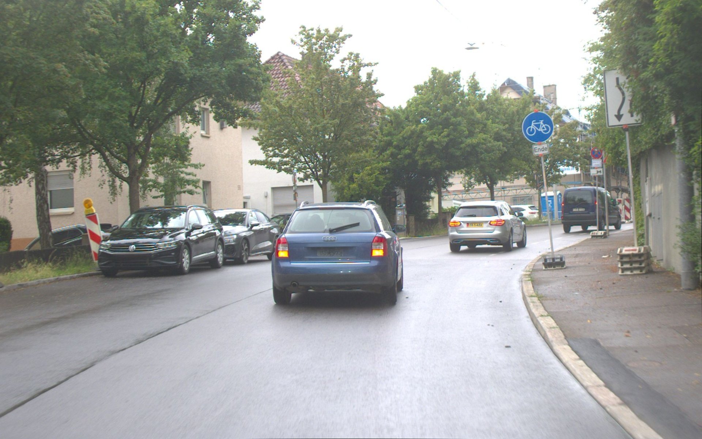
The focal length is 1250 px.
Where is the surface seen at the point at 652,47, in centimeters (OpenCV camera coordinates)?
(383, -209, 1576)

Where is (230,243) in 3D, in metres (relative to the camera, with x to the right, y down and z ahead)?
(-2.76, 0.65, 29.28)

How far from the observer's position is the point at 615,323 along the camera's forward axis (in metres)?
13.3

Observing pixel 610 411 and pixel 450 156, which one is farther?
pixel 450 156

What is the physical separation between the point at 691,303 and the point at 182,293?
8.34m

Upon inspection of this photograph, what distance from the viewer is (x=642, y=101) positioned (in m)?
20.6

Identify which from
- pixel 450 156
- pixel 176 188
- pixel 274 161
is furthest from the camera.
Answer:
pixel 450 156

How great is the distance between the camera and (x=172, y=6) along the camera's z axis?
108ft

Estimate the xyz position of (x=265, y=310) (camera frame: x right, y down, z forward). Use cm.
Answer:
(-108, 124, 1632)

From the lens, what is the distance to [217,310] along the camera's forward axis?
16635 mm

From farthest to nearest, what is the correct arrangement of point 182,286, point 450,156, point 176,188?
point 450,156
point 176,188
point 182,286

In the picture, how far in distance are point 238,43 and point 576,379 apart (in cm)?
2286

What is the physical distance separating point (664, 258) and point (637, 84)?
4.22 meters

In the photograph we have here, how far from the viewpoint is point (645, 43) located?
18594mm

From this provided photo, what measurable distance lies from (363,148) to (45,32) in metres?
25.9

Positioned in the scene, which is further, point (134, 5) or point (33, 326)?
point (134, 5)

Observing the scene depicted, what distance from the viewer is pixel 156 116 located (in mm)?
32894

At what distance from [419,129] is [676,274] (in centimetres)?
3825

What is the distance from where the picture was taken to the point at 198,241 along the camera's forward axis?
1058 inches

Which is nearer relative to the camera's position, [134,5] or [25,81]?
[25,81]

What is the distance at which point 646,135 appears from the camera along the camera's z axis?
21.8m

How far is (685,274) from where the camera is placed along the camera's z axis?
19.8 m

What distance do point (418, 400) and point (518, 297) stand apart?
9539mm
